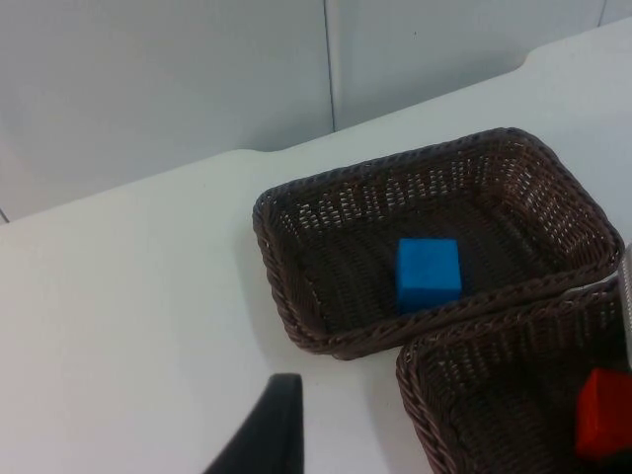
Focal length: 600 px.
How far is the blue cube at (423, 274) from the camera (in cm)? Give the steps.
True size ~ 5.2 cm
Edges: (396, 276), (459, 273)
Apparent size = sqrt((459 - 396)**2 + (276 - 273)**2) = 63 px
Depth = focal length * true size / apparent size = 600 * 5.2 / 63 = 49.5 cm
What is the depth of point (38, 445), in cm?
50.3
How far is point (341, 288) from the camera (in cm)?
56.6
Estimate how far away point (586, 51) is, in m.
0.81
